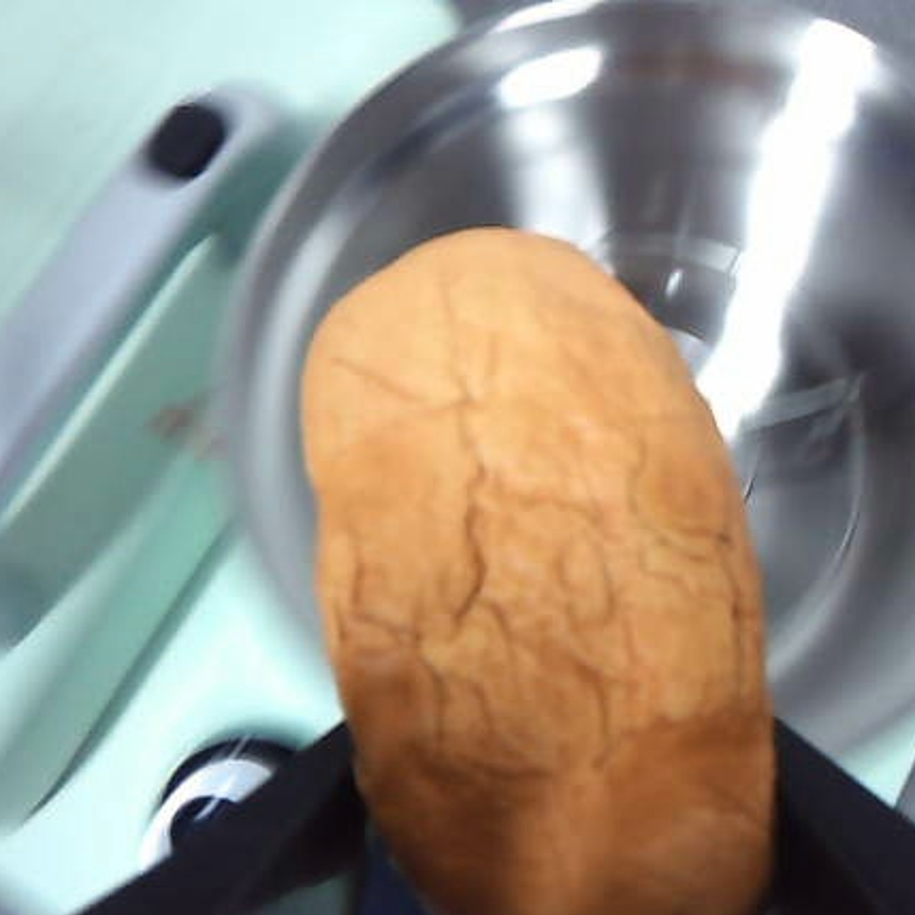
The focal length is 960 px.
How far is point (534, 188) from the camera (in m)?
0.21
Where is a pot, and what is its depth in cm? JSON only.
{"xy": [879, 425], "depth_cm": 20.6}
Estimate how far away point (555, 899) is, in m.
0.09
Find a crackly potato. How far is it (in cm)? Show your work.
Position in the image: (547, 621)
Edge pixels: (331, 663), (759, 570)
Size in pixels = sqrt((759 - 331)^2 + (663 - 570)^2) = 438 px
True size: about 4.7 cm
Distance from the camera = focal length * true size / size in pixels = 960 * 4.7 / 438 = 10.3 cm
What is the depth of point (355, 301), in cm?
11.6
